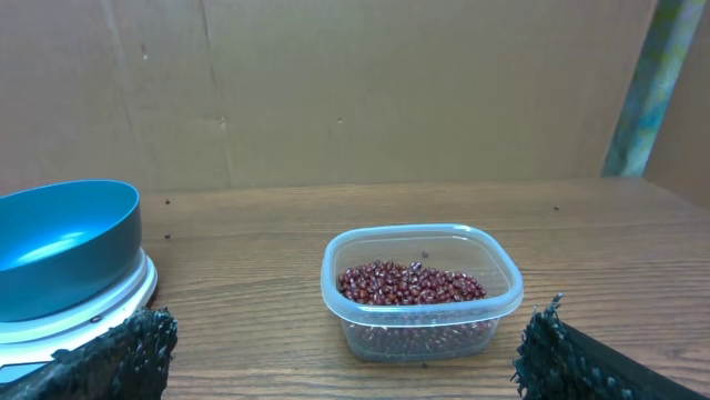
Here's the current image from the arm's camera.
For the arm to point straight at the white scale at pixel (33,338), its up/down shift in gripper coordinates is 6.0 inches down.
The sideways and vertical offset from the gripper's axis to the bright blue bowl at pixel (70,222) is 12.3 inches to the left and 4.6 inches down.
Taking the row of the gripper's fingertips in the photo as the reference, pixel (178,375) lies below it.
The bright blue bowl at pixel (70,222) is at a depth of 15.5 inches.
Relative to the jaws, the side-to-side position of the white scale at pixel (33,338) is 10.1 inches to the left.
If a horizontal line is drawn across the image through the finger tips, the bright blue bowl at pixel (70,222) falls above it.
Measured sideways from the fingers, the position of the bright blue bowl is 12.3 inches to the left.
